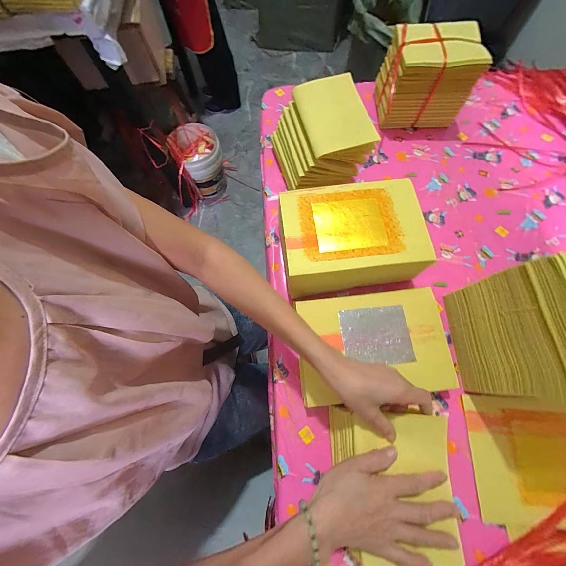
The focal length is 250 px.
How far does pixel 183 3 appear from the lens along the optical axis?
116.9 centimetres

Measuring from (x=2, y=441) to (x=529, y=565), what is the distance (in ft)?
1.885

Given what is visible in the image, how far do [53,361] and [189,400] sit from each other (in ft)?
0.556

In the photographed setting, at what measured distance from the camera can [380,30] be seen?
1.015 m

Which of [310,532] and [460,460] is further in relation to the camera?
[460,460]

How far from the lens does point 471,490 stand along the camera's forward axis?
1.188 feet

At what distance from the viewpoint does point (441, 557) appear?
0.948 feet

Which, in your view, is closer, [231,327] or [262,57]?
[231,327]

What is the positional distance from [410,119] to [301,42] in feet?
5.716

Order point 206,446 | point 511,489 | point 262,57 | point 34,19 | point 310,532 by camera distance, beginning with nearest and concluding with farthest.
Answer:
point 310,532
point 511,489
point 206,446
point 34,19
point 262,57

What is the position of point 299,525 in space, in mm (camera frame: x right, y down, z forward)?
(17, 256, 265)

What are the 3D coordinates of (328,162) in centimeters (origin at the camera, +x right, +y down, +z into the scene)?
(7.9, -21.0, 43.7)

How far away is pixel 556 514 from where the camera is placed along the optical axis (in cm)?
35.5

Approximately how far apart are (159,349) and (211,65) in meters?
1.945

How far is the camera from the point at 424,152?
1.814ft

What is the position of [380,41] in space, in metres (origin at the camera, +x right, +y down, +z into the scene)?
(0.414, -1.023, 1.066)

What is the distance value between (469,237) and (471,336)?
21.5cm

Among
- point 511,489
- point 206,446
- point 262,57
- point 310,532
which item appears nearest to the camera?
point 310,532

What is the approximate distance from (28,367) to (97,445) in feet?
0.263

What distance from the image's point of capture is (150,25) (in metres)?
1.083

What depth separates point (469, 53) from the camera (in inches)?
17.90

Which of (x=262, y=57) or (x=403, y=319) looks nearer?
(x=403, y=319)

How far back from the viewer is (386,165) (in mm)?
548
